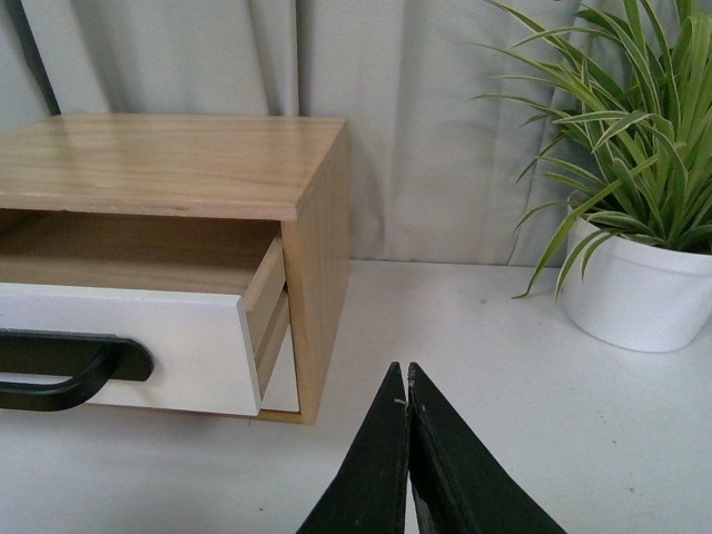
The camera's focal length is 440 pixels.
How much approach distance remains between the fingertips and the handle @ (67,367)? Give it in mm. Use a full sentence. The axial distance from the jaws to the handle @ (67,367) is 102 mm.
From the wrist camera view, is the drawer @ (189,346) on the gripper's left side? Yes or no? Yes.
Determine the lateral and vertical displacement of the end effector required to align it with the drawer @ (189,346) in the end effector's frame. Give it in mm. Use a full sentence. The in-plane displacement from the gripper axis to the drawer @ (189,346) amounts to 94 mm to the left and 78 mm down.
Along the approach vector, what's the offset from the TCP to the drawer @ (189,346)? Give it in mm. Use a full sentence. The along-axis distance from the fingertips to the drawer @ (189,346) works out to 102 mm.
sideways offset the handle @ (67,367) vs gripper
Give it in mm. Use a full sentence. To line the gripper up with the handle @ (67,367), it needs to move 164 mm to the left.
